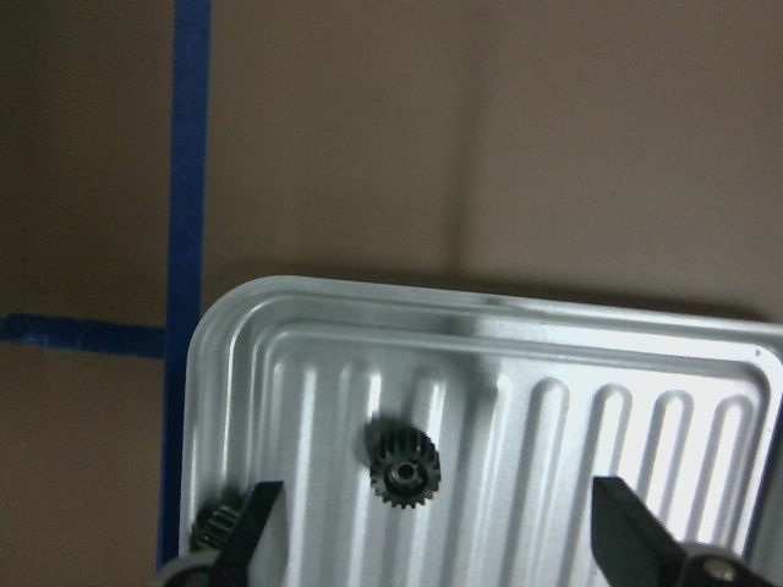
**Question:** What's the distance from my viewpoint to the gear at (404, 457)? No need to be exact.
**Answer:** Roughly 17 cm

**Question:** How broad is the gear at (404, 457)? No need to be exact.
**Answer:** Roughly 2 cm

